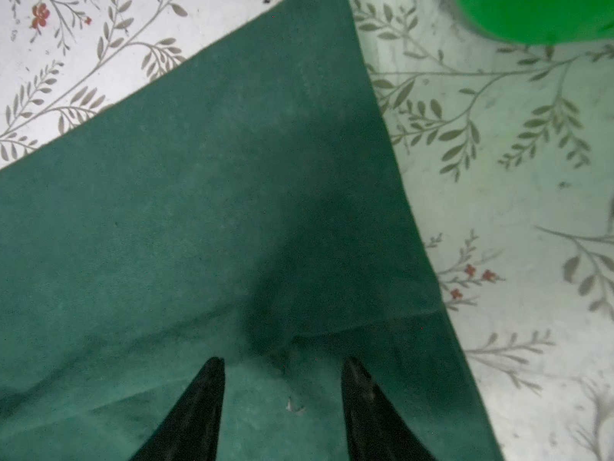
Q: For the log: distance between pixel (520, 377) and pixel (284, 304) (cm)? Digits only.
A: 9.4
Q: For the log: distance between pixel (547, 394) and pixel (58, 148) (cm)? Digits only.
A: 24.5
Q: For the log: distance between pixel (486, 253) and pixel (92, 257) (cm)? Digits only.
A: 17.8
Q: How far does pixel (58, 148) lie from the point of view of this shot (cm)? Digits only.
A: 12.7
